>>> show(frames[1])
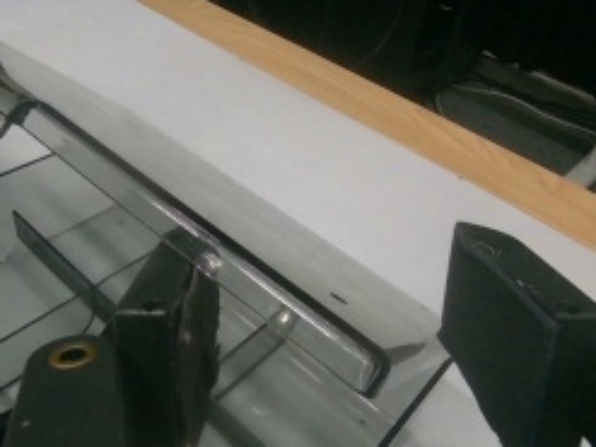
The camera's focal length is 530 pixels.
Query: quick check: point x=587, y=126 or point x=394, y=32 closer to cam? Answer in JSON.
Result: {"estimate": "point x=394, y=32"}
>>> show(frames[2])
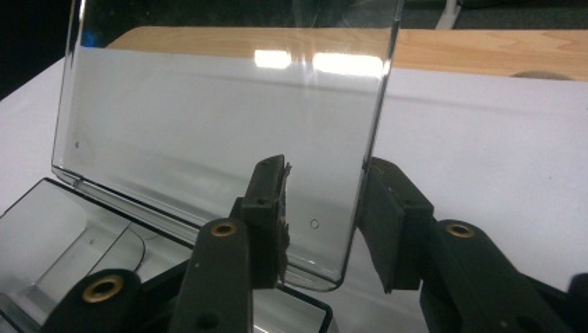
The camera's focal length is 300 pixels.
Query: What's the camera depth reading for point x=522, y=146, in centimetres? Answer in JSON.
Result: {"estimate_cm": 17}
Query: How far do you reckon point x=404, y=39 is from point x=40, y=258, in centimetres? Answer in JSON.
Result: {"estimate_cm": 34}
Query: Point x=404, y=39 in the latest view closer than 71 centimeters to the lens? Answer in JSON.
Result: {"estimate": true}
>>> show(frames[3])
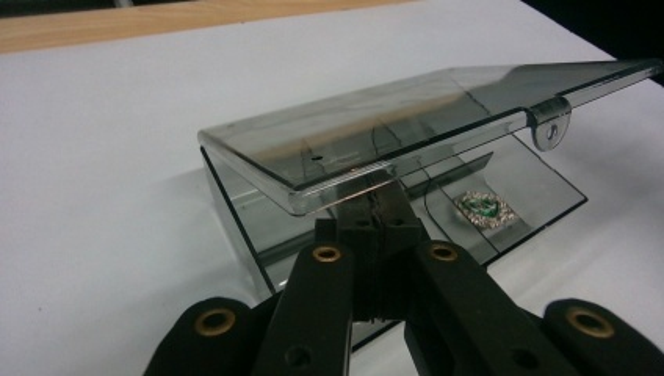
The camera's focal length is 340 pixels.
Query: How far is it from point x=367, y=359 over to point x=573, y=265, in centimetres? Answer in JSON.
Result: {"estimate_cm": 15}
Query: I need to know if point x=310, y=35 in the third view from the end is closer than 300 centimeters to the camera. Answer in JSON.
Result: {"estimate": true}
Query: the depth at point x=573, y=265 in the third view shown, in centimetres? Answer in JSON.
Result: {"estimate_cm": 22}
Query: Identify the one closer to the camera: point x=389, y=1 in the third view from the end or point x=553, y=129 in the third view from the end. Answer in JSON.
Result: {"estimate": "point x=389, y=1 in the third view from the end"}
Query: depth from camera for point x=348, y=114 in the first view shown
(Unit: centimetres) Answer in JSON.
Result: {"estimate_cm": 42}
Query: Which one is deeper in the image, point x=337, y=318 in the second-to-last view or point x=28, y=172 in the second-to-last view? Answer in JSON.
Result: {"estimate": "point x=28, y=172 in the second-to-last view"}
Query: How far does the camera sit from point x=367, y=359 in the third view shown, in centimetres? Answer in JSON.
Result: {"estimate_cm": 16}
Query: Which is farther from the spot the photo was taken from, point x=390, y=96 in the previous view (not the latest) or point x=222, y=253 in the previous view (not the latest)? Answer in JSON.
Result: {"estimate": "point x=390, y=96 in the previous view (not the latest)"}
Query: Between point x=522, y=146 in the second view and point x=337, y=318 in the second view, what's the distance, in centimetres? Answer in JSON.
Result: {"estimate_cm": 14}
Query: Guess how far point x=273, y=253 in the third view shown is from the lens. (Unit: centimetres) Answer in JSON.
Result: {"estimate_cm": 19}
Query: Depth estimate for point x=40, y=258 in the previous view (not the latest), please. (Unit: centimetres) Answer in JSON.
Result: {"estimate_cm": 19}
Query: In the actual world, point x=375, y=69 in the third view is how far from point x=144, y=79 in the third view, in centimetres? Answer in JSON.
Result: {"estimate_cm": 20}
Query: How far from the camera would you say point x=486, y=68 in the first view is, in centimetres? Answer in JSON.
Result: {"estimate_cm": 204}
